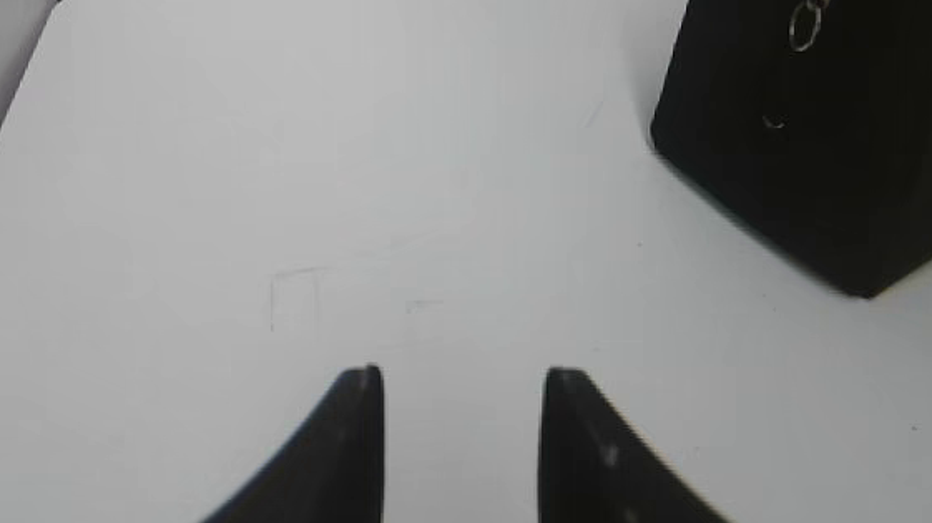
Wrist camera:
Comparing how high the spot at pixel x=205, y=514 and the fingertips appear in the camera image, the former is lower.
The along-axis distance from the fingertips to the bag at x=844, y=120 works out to 26.1 centimeters.
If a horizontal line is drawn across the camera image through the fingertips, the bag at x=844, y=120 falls above it.
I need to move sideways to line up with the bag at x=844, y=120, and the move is 17.5 centimeters to the right.
